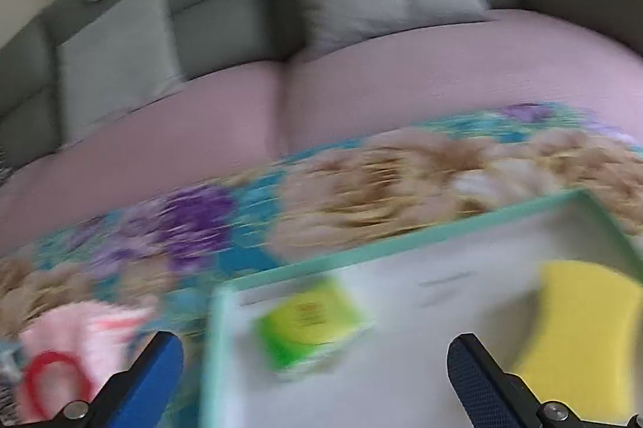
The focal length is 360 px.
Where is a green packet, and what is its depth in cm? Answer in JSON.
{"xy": [312, 328], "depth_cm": 21.5}
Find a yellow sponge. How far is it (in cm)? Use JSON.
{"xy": [585, 325], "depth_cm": 15.0}
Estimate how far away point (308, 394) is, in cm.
20.8
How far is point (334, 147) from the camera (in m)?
0.40
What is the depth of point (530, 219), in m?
0.23
